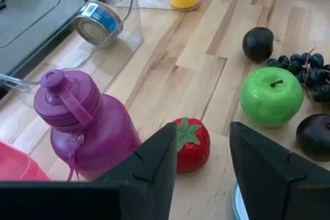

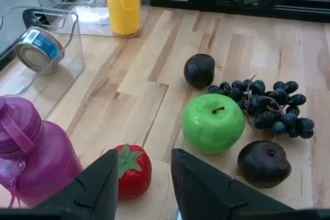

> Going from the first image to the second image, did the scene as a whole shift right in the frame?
no
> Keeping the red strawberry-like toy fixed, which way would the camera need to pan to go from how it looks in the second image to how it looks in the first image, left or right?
left
